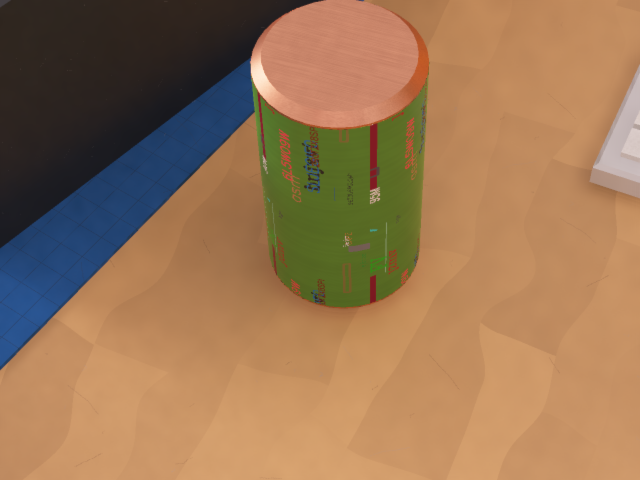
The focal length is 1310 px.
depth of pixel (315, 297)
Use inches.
Approx. 21.8 inches.
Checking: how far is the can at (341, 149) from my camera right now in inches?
Approx. 18.7 inches.
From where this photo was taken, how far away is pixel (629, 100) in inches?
Approx. 24.0 inches.
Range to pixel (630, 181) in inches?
Approx. 23.0 inches.
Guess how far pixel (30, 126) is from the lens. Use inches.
Approx. 21.8 inches.
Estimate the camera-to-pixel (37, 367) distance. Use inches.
Approx. 21.6 inches.
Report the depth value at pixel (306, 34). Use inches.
Approx. 19.3 inches.
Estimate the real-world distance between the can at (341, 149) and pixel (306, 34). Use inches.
Approx. 1.9 inches.
